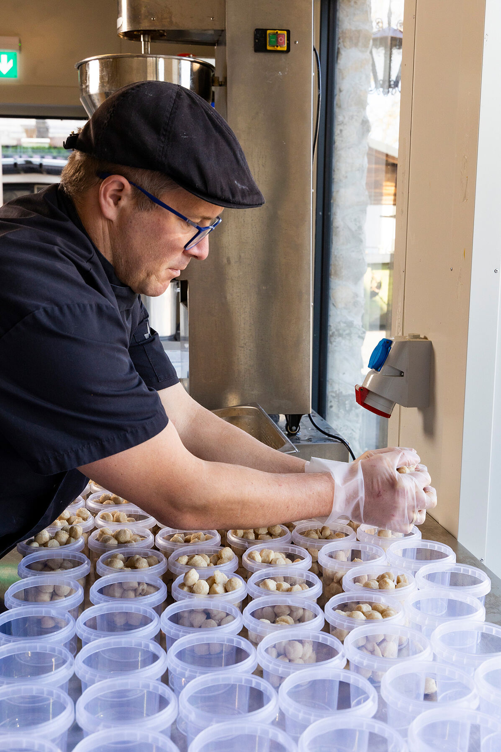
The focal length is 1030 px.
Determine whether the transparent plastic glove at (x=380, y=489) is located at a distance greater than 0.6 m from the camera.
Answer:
Yes
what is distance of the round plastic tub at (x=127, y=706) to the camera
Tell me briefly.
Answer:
Roughly 1.13 m from the viewpoint.
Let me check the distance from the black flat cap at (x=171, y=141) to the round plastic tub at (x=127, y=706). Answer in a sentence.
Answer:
They're about 0.69 m apart.
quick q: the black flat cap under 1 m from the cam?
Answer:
No
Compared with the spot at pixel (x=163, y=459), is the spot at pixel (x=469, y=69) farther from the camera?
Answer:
Yes
